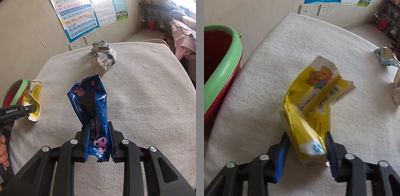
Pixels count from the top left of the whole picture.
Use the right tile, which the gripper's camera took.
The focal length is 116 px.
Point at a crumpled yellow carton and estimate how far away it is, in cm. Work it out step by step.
Position in the image: (308, 108)
Endpoints: (284, 97), (329, 116)
Apparent size = sqrt((329 - 284)^2 + (116 - 97)^2) = 49 px
Physical size ≈ 4.6 cm
Distance = focal length * physical size / apparent size = 116 * 4.6 / 49 = 10.9 cm
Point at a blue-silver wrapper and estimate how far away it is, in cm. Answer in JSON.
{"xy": [387, 57], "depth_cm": 21.5}
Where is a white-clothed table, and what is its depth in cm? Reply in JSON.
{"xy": [270, 72], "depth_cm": 15.6}
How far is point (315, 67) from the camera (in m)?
0.101
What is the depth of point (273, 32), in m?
0.190
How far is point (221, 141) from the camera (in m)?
0.106
